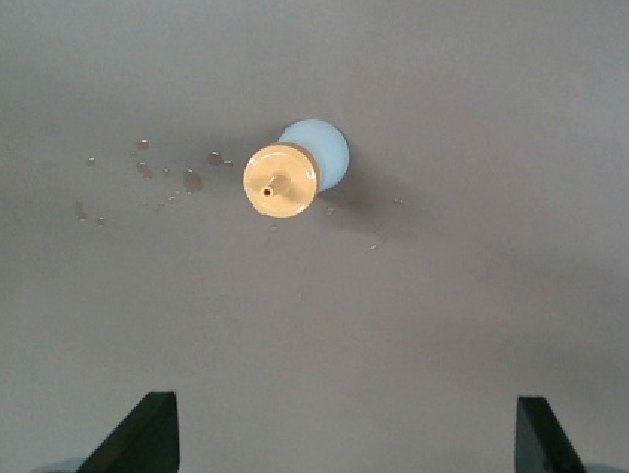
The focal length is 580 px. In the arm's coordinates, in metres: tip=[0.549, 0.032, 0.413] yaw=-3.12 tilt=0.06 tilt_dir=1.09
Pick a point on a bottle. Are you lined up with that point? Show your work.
Bottle: pixel (291, 175)
Going straight down, the gripper lands at: (386, 188)
Gap right in the picture ~ -0.063 m
Gap up in the picture ~ 0.034 m
Picture right, in the arm's axes = (cos(yaw), sin(yaw)) = (cos(-3.12), sin(-3.12)) = (-1.000, -0.022)
Picture up, in the arm's axes = (-sin(yaw), cos(yaw)) = (0.022, -1.000)
Move = gap right * picture right + gap up * picture up = -0.063 * (-1.000, -0.022) + 0.034 * (0.022, -1.000) = (0.064, -0.033) m
New position = tip + move = (0.549, 0.032) + (0.064, -0.033) = (0.613, -0.001) m
Distance to move = sqrt(0.064**2 + (-0.033)**2) = 0.072 m
Lined up (within 0.02 m)? 0.072 >= 0.02, so no
